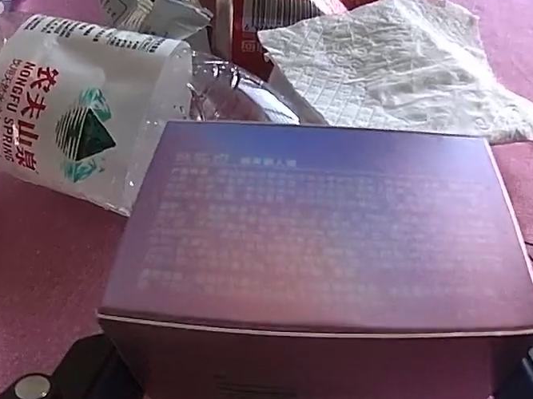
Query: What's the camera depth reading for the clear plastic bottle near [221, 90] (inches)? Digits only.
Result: 6.5
